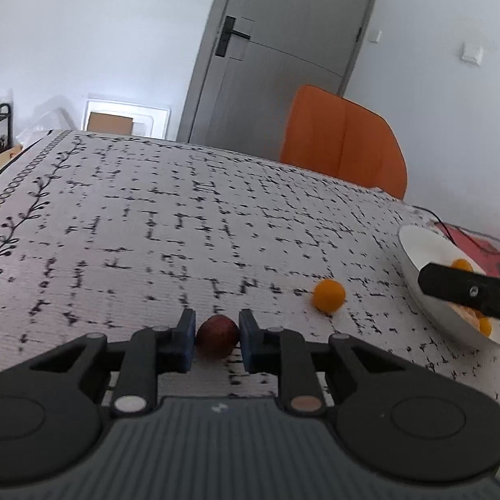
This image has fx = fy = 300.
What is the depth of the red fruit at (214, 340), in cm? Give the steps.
True size ≈ 2.1 cm
Edges: (204, 357), (229, 318)
Apparent size = √((229 − 204)² + (357 − 318)²) = 46 px
Depth = focal length × true size ÷ apparent size = 300 × 2.1 ÷ 46 = 13.7 cm
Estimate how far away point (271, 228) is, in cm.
28.3
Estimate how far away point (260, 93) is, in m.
1.508
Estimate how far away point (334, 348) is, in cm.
8.8
